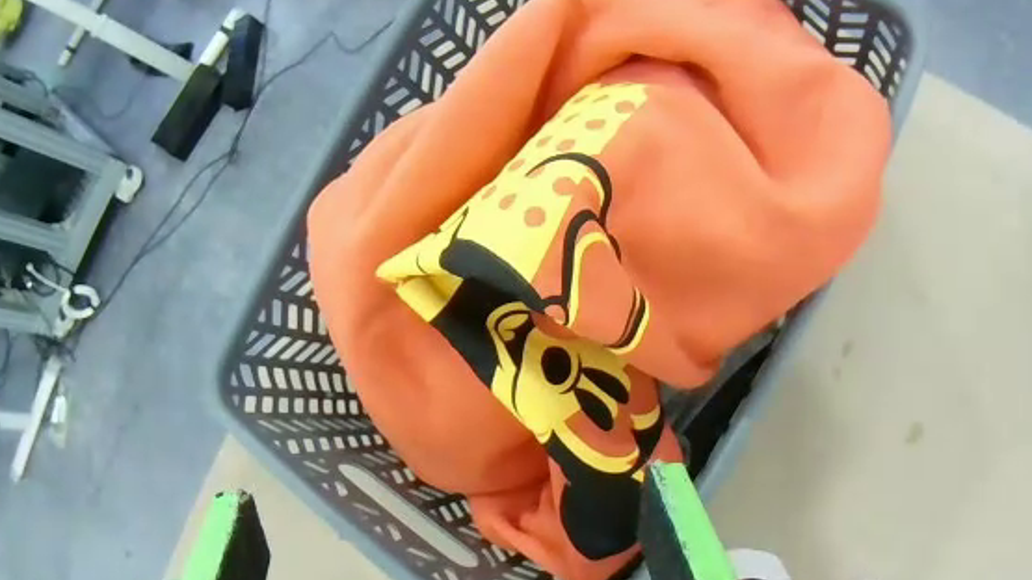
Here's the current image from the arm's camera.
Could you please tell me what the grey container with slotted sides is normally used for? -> It is normally used for holding or carrying things such as laundry.
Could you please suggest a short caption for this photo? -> Clothing piled in a basket
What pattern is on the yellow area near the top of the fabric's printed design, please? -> Orange polka dots
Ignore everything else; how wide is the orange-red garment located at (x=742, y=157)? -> Approximately 0.133 m
